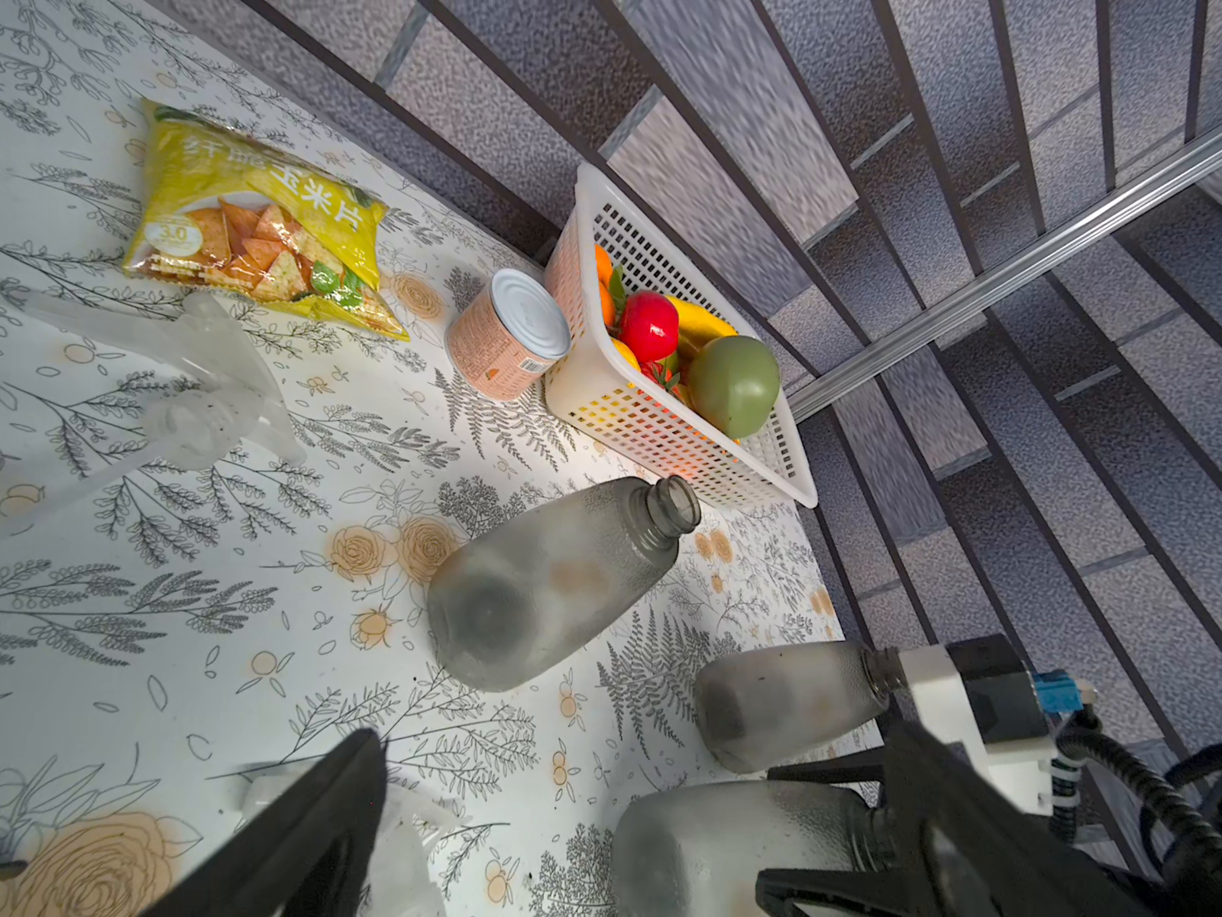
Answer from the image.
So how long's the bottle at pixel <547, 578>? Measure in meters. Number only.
0.155
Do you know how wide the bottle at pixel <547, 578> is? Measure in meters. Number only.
0.065
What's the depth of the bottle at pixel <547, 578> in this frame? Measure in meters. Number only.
0.239
